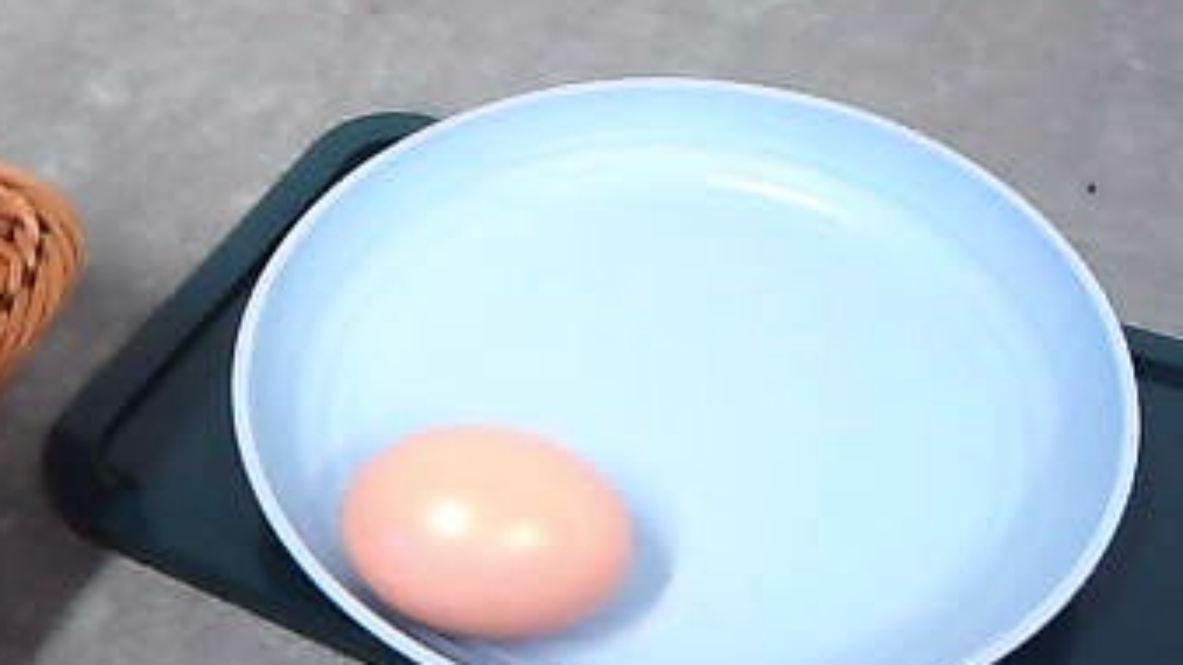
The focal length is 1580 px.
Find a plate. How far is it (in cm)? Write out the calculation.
Pixel: (845, 376)
Opposite edges: (232, 407), (1135, 407)
Apparent size = 1135 - 232 = 903 px
Real size: about 19.4 cm
Depth = focal length * real size / apparent size = 1580 * 19.4 / 903 = 33.9 cm
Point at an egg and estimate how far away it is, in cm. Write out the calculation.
Pixel: (477, 526)
Opposite edges: (341, 530), (631, 530)
Apparent size = 631 - 341 = 290 px
Real size: about 5.7 cm
Depth = focal length * real size / apparent size = 1580 * 5.7 / 290 = 31.1 cm
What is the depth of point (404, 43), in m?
0.495
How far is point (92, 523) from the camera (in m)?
0.355
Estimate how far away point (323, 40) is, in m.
0.495
